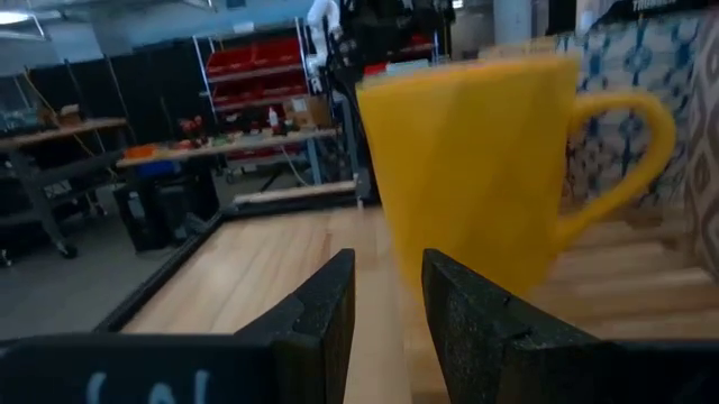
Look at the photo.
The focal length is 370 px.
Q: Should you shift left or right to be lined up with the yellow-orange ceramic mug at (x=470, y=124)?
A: Right.
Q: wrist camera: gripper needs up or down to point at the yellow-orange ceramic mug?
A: Up.
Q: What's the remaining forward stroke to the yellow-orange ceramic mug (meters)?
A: ~0.03 m.
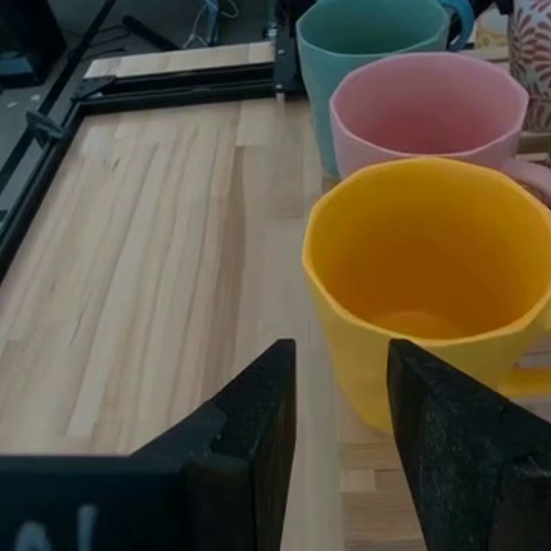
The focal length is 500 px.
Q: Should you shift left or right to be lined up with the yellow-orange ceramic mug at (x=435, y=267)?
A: Right.
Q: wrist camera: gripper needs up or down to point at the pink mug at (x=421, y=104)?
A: Up.
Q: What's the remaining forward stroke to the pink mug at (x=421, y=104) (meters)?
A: ~0.18 m.
